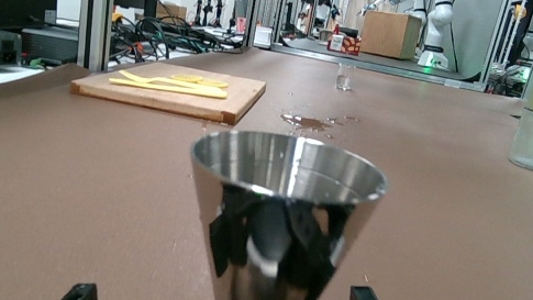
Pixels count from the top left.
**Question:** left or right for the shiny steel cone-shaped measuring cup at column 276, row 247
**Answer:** right

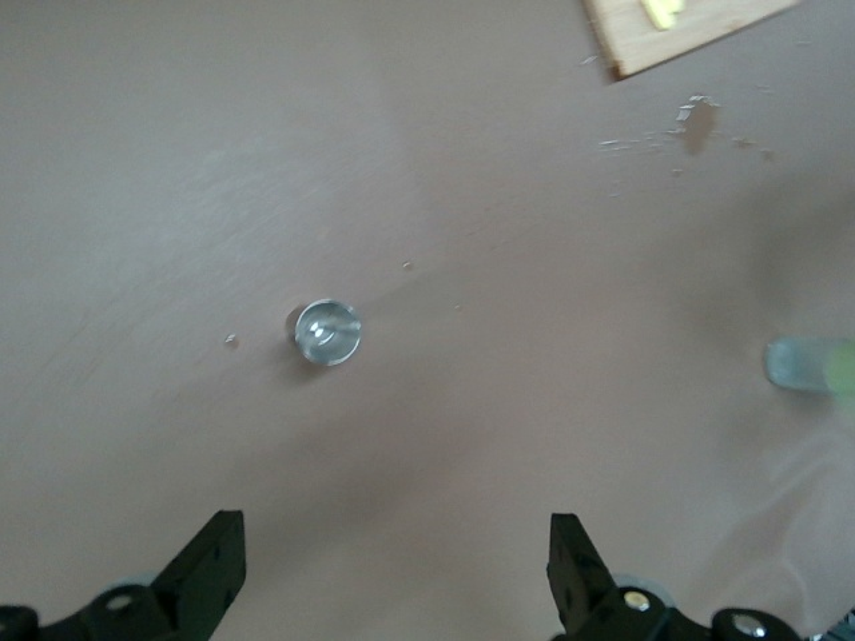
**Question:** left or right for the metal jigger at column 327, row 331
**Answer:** left

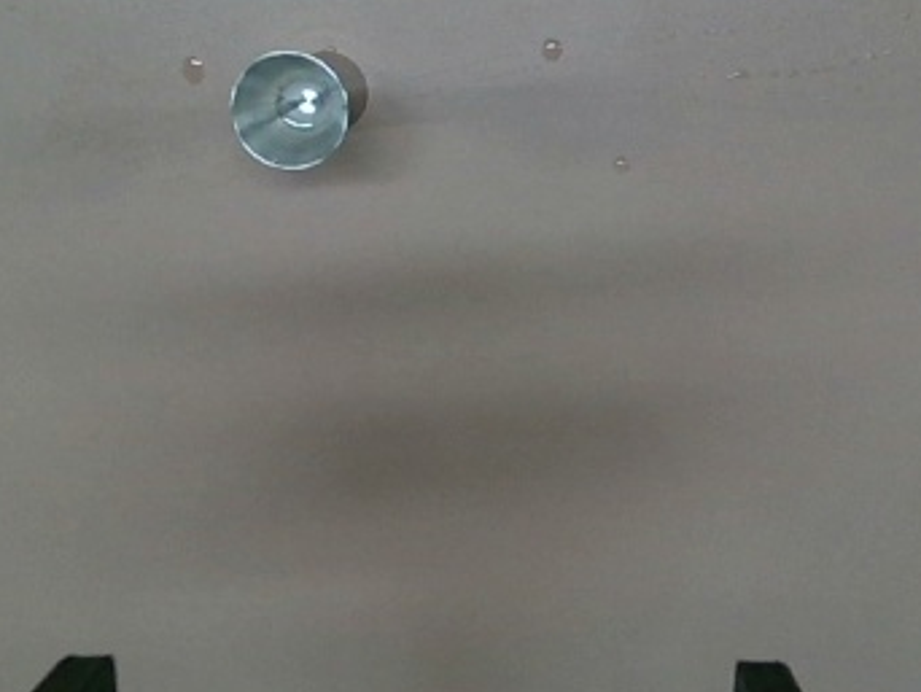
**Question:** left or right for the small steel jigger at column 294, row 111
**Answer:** left

